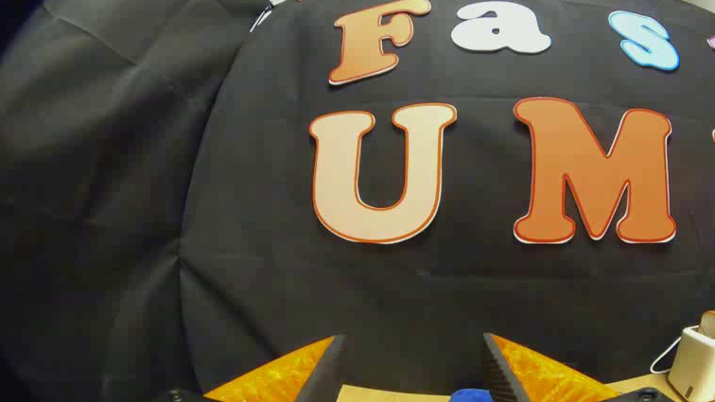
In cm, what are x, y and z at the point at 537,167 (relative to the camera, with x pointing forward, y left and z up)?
(47.3, -32.1, 7.2)

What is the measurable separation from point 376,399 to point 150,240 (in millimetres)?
639

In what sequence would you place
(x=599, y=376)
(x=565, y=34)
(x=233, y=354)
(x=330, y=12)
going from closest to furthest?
(x=599, y=376) → (x=565, y=34) → (x=233, y=354) → (x=330, y=12)

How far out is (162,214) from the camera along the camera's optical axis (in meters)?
0.615

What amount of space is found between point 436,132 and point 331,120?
9.44 inches

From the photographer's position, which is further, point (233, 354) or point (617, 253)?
point (233, 354)

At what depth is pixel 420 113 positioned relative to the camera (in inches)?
22.90

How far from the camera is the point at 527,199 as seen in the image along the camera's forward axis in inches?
18.96

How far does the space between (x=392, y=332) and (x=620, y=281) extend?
48.1 cm

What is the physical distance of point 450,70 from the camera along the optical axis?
574 mm

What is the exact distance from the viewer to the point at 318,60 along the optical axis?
28.08 inches

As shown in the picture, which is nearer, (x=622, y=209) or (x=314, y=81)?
(x=622, y=209)

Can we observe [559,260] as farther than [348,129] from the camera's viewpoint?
No

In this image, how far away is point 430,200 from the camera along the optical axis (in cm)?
55.5

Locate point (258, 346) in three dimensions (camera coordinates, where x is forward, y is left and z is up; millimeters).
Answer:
(638, 259, -395)

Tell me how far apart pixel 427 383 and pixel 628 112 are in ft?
2.579

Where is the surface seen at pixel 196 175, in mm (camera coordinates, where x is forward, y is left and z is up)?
(701, 419, 77)

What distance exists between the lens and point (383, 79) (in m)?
0.634

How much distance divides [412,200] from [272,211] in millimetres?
313

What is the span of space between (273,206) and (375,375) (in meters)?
0.481

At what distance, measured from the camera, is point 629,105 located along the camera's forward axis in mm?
407

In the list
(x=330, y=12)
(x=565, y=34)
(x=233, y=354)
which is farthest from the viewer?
(x=330, y=12)

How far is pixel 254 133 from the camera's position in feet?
2.332
